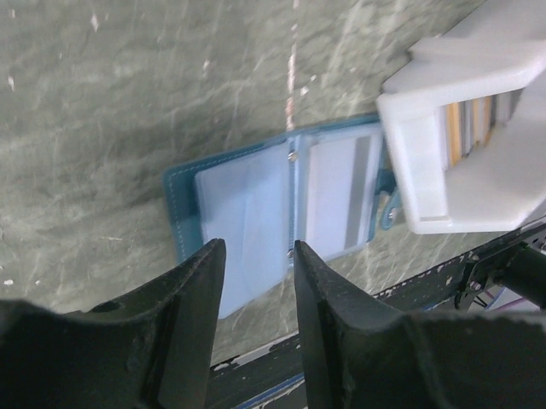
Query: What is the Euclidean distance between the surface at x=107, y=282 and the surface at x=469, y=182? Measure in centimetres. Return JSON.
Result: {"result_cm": 25.9}
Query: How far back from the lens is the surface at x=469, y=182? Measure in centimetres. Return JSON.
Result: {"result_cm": 25.5}
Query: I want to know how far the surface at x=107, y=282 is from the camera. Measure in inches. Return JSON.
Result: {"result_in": 7.0}
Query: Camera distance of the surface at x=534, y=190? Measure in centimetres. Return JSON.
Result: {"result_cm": 23.0}
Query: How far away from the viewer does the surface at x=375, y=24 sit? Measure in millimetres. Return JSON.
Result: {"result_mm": 194}
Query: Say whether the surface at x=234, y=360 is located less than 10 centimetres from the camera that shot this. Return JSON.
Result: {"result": false}
